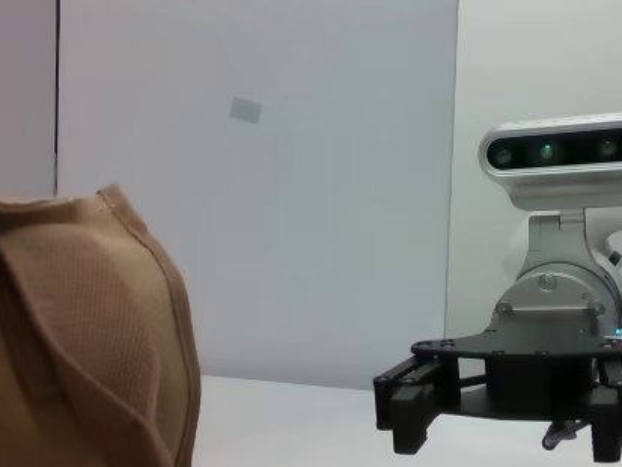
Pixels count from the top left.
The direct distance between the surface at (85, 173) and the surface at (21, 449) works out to 694 millimeters.
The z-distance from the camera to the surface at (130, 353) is 311 millimeters.
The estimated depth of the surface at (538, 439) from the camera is 706 millimeters.
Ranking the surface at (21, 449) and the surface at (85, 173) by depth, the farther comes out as the surface at (85, 173).
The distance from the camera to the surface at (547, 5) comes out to 2380 millimeters.
